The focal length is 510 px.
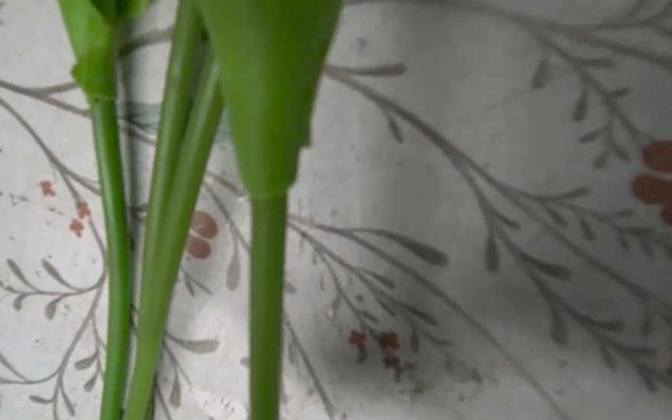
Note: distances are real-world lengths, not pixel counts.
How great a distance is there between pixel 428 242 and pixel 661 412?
1.94 inches

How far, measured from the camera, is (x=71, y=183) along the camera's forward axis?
107mm

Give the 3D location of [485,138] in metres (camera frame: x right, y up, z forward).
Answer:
(0.024, 0.011, 0.088)

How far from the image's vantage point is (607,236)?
0.295 ft

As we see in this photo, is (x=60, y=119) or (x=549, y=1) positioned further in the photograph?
(x=60, y=119)

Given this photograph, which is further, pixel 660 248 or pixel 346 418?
pixel 346 418

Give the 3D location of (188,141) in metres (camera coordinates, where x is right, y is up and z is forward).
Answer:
(-0.028, 0.012, 0.092)

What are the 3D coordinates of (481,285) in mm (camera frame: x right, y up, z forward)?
(26, -13, 97)

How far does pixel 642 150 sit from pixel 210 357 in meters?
0.09

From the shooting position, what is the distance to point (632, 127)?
0.08m

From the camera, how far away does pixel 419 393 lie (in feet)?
0.35

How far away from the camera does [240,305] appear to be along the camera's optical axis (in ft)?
0.36

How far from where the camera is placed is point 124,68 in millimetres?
95

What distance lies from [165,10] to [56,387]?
9.9cm

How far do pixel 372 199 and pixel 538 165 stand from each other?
28 mm

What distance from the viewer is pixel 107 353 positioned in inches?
4.66

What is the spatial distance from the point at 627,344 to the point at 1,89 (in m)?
0.13

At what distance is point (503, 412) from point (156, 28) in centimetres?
9.6

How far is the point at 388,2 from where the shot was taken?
8.3 centimetres

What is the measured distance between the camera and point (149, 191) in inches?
4.08

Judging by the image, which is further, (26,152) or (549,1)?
(26,152)
